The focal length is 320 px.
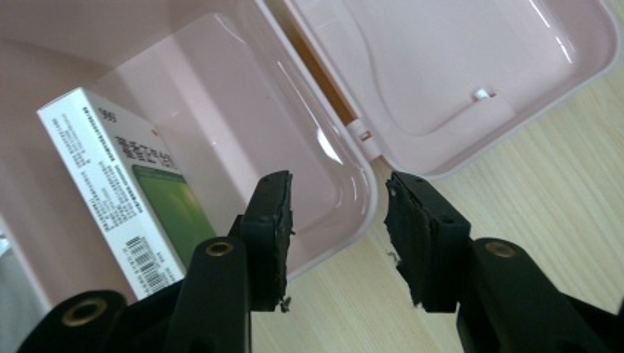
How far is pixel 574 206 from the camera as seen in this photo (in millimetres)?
272

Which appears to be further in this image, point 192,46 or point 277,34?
point 192,46

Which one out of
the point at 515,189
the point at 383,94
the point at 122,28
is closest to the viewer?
the point at 383,94

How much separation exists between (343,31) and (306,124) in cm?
10.4

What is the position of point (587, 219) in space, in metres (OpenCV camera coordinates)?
(0.236, 0.037, 0.271)

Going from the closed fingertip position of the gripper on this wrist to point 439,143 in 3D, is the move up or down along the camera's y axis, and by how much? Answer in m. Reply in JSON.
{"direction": "up", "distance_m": 0.024}

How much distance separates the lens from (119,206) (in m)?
0.177

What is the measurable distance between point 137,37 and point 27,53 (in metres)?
0.074

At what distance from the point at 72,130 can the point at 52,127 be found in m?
0.012

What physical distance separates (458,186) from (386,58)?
0.476ft

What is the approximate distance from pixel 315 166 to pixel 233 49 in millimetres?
125

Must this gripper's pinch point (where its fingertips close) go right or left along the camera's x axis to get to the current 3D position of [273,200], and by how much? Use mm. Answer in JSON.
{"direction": "left", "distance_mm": 19}

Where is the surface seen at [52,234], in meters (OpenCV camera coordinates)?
(-0.132, 0.030, 0.162)

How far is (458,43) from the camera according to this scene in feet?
0.620

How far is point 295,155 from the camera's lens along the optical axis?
272mm

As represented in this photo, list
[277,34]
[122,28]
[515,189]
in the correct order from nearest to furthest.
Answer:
[277,34] → [122,28] → [515,189]

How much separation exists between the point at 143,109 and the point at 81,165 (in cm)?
11.0

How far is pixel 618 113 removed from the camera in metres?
0.276

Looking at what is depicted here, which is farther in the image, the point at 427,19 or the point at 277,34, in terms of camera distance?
the point at 427,19

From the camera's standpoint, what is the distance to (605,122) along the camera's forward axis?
276 mm

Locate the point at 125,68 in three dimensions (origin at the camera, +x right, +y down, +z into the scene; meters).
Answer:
(-0.161, -0.094, 0.276)

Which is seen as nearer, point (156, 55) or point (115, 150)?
point (115, 150)

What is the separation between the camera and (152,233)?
0.176 meters

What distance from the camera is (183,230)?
20.8 centimetres

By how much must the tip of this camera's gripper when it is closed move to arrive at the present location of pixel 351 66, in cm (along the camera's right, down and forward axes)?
(1.2, -6.4, 5.6)

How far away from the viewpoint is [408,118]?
6.99 inches

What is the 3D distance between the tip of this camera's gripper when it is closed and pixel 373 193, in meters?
0.038
